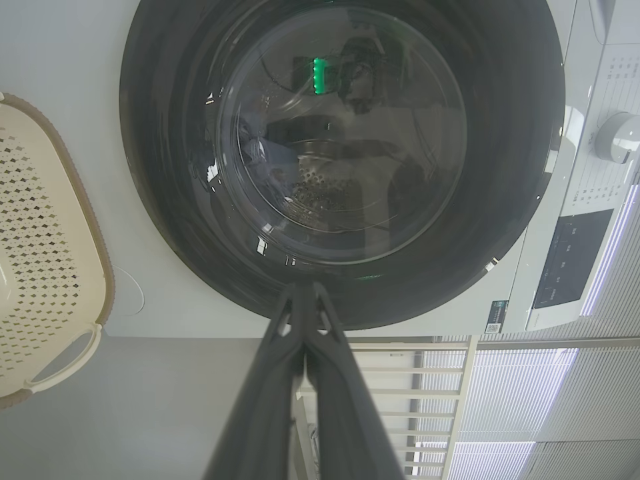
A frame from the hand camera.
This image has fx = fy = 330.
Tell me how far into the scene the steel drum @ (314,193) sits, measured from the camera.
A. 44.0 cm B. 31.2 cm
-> A.
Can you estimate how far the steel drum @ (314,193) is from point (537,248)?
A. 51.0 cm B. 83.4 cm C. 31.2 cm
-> C.
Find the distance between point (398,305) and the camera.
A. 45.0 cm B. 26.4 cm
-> A.
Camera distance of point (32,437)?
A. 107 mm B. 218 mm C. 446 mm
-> C.
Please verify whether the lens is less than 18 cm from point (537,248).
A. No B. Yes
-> A.
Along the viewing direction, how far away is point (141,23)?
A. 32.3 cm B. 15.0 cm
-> A.
